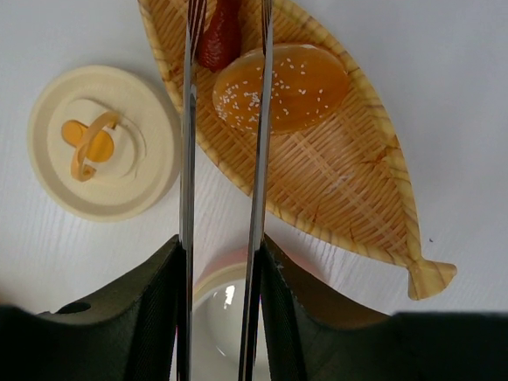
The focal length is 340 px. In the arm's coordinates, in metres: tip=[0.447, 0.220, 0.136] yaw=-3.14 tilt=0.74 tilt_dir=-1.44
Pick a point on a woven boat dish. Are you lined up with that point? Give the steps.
Woven boat dish: pixel (339, 184)
Spot straight below the gripper: (238, 198)
Error right in the image ≈ 0.073 m
Error up in the image ≈ 0.013 m
Image right, in the arm's axes = (cos(yaw), sin(yaw)) = (cos(-3.14), sin(-3.14)) = (-1.000, -0.002)
Image up, in the arm's axes = (-sin(yaw), cos(yaw)) = (0.002, -1.000)
Move = error right × image right + error up × image up = 0.073 × (-1.000, -0.002) + 0.013 × (0.002, -1.000) = (-0.073, -0.013) m
Target = tip + move = (0.447, 0.220) + (-0.073, -0.013) = (0.374, 0.207) m
Length of the move = √((-0.073)² + (-0.013)²) = 0.074 m
Lined up (within 0.02 m)? 0.074 ≥ 0.02, so no
